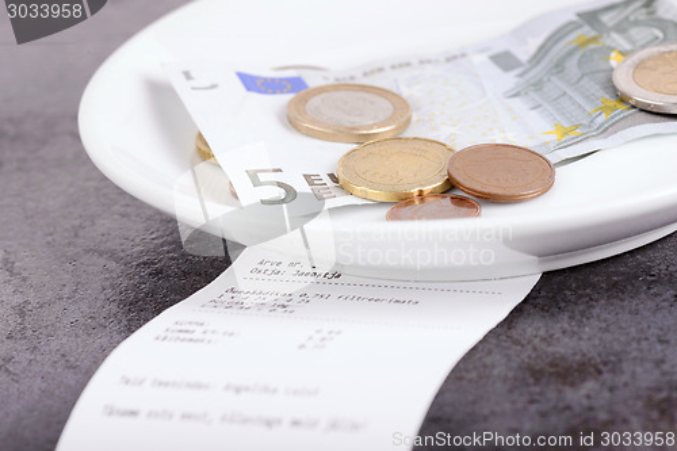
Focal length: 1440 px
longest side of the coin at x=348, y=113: 2.3 cm.
